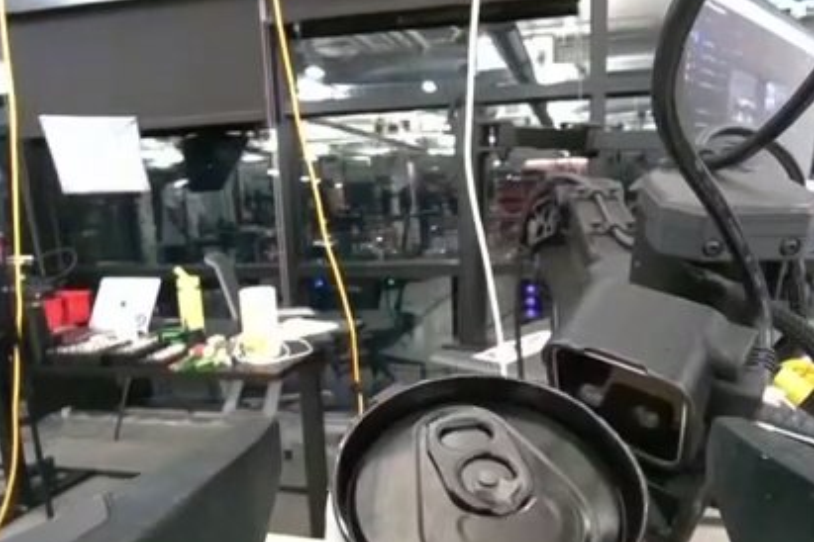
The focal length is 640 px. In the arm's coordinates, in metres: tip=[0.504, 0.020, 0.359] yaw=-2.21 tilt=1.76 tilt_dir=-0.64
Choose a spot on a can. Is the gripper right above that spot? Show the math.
Can: at (490, 503)
Where the gripper would land: (490, 464)
Offset right in the image: about -0.001 m
Offset up in the image: about -0.006 m
Image right, in the arm's axes = (cos(yaw), sin(yaw)) = (cos(-2.21), sin(-2.21)) = (-0.597, -0.803)
Image up, in the arm's axes = (-sin(yaw), cos(yaw)) = (0.803, -0.597)
Move = offset right * image right + offset up * image up = -0.001 * (-0.597, -0.803) + (-0.006) * (0.803, -0.597) = (-0.004, 0.004) m
Target = tip + move = (0.504, 0.020) + (-0.004, 0.004) = (0.500, 0.024) m
Length of the move = sqrt((-0.004)^2 + 0.004^2) = 0.006 m
Lined up (within 0.02 m)? 0.006 < 0.02, so yes
